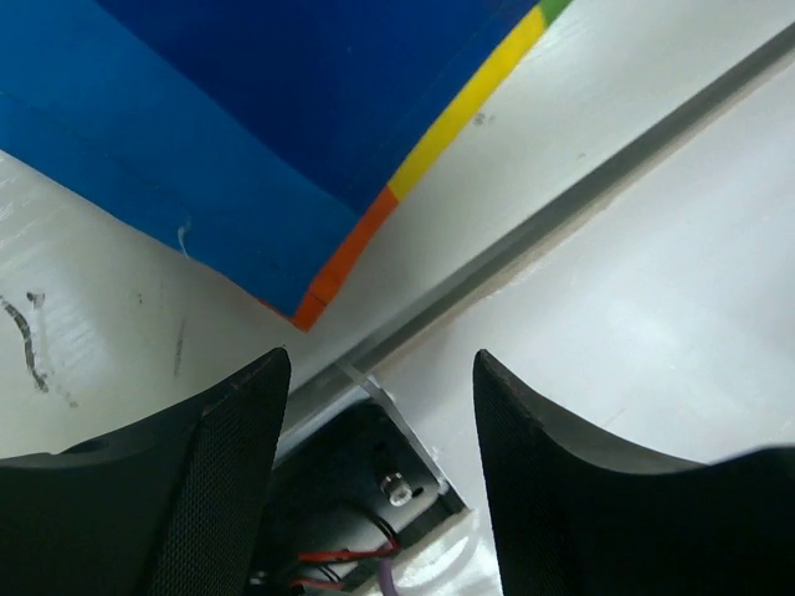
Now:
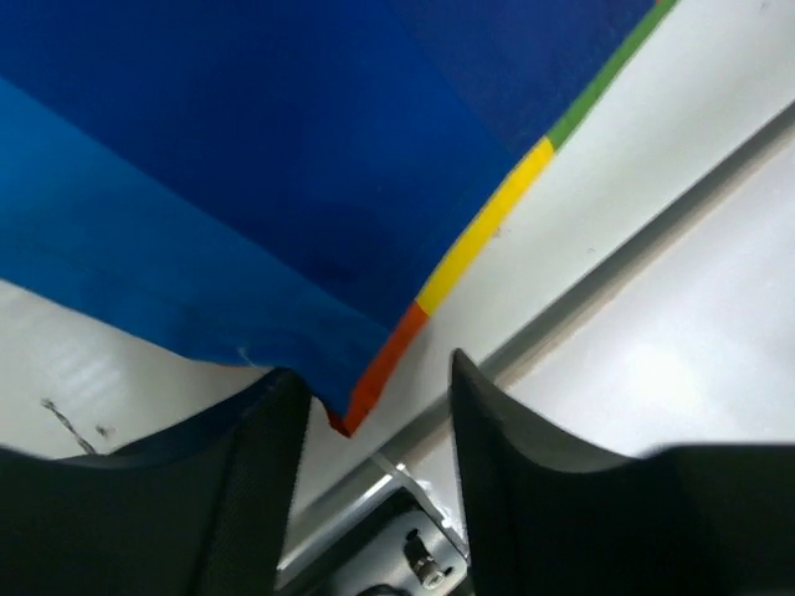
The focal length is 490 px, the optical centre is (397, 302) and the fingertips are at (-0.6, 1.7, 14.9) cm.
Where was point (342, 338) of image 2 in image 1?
[304, 221]
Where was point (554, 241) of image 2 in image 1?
[542, 137]
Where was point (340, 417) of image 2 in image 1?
[300, 306]
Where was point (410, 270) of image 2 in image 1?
[386, 147]
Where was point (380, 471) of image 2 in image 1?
[347, 378]
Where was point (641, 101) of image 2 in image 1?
out of view
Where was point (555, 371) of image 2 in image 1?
[540, 284]
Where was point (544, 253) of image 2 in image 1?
[531, 150]
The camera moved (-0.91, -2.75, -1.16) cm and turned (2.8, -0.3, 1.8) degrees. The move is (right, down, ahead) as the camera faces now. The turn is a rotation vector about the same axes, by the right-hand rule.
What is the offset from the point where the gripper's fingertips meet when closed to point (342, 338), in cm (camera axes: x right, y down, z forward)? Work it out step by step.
Match in image 1: (304, 221)
Lens distortion: small
Corrected for the turn = (304, 221) rotated by (-2.8, 0.3, -1.8) degrees = (305, 248)
Parallax in y = 248 - 338 = -90 px
Pixels from centre = 248 - 302 = -54 px
Depth = (focal length * move down - pixels from centre * move ahead) / parallax = (490 * (-2.75) - (-54) * (-1.16)) / (-90) = (-1347.5 - 62.64) / (-90) = -1410.14 / (-90) = 15.7 cm
Right of the camera = (x - centre x) * depth / focal length = (342 - 397) * 15.7 / 490 = -1.8 cm
Down from the camera = (y - centre y) * depth / focal length = (338 - 302) * 15.7 / 490 = 1.2 cm
Offset = (right, down, depth) - fingertips = (-1.8, 1.2, 15.7) - (-0.6, 1.7, 14.9) = (-1.2, -0.5, 0.8) cm
Between the fingers? maybe
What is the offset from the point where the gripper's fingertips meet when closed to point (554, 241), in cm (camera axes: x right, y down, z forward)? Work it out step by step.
Match in image 1: (542, 137)
Lens distortion: small
Corrected for the turn = (542, 137) rotated by (-2.8, 0.3, -1.8) degrees = (538, 159)
Parallax in y = 159 - 241 = -82 px
Pixels from centre = 159 - 302 = -143 px
Depth = (focal length * move down - pixels from centre * move ahead) / parallax = (490 * (-2.75) - (-143) * (-1.16)) / (-82) = (-1347.5 - 165.88) / (-82) = -1513.38 / (-82) = 18.5 cm
Right of the camera = (x - centre x) * depth / focal length = (554 - 397) * 18.5 / 490 = 5.9 cm
Down from the camera = (y - centre y) * depth / focal length = (241 - 302) * 18.5 / 490 = -2.3 cm
Offset = (right, down, depth) - fingertips = (5.9, -2.3, 18.5) - (-0.6, 1.7, 14.9) = (6.5, -4.0, 3.6) cm
Between the fingers? no
